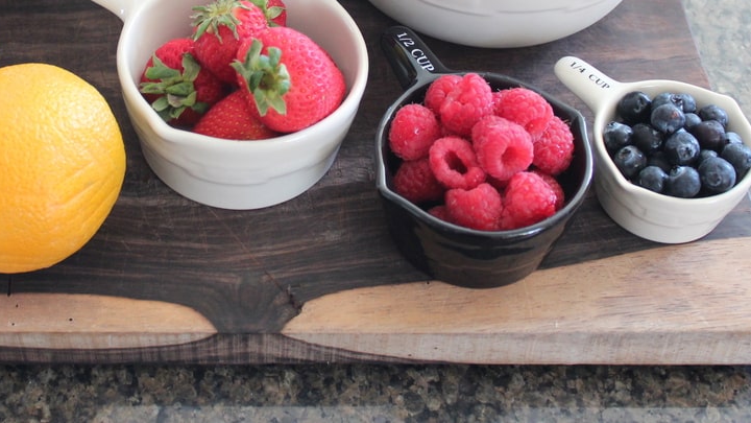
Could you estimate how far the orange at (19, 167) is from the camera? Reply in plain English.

Approximately 63.5 cm.

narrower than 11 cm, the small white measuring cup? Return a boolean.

True

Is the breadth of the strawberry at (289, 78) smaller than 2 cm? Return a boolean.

False

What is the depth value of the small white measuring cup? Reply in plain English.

Roughly 67.1 cm from the viewpoint.

